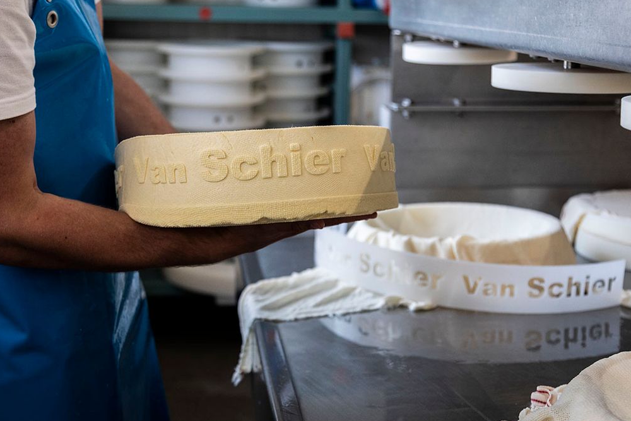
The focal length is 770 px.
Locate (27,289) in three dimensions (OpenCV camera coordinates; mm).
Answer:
(-365, 100, 972)

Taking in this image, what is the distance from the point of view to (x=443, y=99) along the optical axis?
1.87 m

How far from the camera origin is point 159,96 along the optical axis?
2671mm

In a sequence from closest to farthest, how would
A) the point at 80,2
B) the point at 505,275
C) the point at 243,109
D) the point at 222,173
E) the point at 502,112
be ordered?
1. the point at 222,173
2. the point at 80,2
3. the point at 505,275
4. the point at 502,112
5. the point at 243,109

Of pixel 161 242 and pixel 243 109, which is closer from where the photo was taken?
pixel 161 242

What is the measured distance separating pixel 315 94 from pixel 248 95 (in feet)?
0.90

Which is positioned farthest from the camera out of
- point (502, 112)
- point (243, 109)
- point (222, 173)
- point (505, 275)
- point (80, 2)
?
point (243, 109)

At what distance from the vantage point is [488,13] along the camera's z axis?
1.00 metres

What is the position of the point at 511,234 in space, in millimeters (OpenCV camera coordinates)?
(392, 48, 1533)

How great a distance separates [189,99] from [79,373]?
1.67 meters

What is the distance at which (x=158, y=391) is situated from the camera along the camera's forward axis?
4.21 feet

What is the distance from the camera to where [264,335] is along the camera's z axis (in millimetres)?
1210

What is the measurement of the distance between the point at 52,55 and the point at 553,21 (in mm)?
583

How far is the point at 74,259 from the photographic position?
878 millimetres

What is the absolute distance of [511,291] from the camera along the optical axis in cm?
129

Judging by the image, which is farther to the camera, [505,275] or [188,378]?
[188,378]

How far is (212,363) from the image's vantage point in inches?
119

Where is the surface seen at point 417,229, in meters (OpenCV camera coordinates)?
(0.21, 0.04, 1.58)

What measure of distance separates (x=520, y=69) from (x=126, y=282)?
0.65m

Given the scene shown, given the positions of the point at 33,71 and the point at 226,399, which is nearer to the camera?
the point at 33,71

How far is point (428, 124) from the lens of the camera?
6.13 ft

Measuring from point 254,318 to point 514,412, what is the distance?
483 millimetres

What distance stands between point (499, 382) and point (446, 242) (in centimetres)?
38
